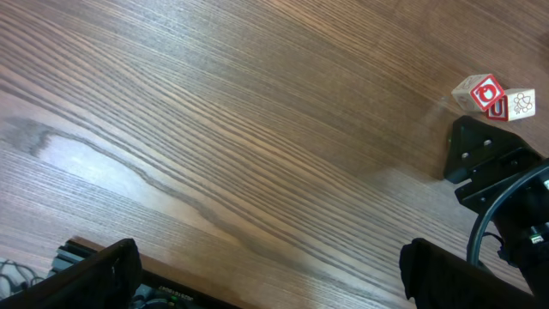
- Tell me the distance from the camera to pixel (374,99). [mm]
= 323
- Which is more close to camera, pixel (380,122) or pixel (462,173)?
= pixel (462,173)
- Say whether pixel (443,115) is located less than 200 millimetres from the camera that shot this. Answer yes or no.
= no
- Depth of pixel (186,69) from the viewer in mm?
= 309
